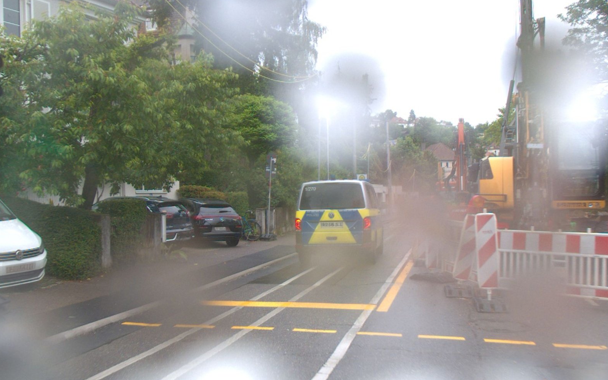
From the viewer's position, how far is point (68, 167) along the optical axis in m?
11.6

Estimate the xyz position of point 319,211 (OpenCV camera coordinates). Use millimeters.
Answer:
(357, 462, 13935)

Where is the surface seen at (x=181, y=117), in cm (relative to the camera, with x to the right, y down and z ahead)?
(-272, -153, 1366)

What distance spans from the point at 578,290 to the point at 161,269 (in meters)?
8.26

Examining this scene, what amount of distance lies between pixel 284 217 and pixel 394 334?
19.3 metres

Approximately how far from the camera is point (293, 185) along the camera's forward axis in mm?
26935

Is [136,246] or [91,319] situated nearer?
[91,319]

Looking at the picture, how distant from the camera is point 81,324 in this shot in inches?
299

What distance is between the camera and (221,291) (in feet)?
35.1

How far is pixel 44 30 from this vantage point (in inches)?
426

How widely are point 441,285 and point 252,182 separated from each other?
14860 millimetres

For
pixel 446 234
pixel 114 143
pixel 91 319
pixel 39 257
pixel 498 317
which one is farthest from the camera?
pixel 446 234

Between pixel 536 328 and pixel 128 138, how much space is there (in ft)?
27.9

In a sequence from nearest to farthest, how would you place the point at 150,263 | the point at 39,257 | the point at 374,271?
1. the point at 39,257
2. the point at 374,271
3. the point at 150,263

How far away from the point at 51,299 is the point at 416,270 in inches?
289

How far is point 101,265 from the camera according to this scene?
40.0 ft

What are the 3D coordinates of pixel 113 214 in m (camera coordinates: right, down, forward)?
(-4.11, 0.49, 13.31)

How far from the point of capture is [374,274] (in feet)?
42.0

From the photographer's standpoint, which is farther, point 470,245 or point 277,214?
point 277,214

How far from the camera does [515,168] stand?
14.0 meters

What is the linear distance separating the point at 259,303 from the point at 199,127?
16.3 ft

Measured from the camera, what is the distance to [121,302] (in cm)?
931

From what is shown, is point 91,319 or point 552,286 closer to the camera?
point 91,319
